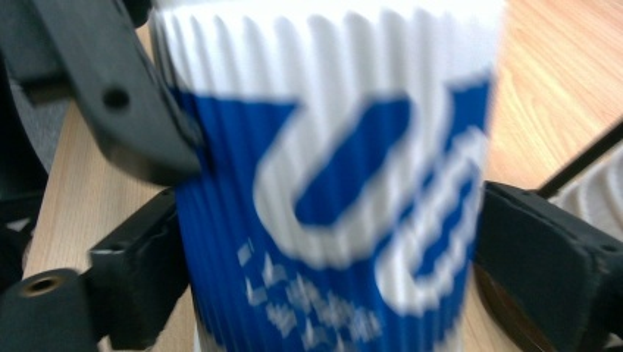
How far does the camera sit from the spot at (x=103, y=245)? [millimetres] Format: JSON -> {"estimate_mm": 63}
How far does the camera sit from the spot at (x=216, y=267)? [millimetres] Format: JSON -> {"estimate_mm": 66}
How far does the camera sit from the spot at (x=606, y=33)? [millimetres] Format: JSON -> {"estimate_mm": 335}
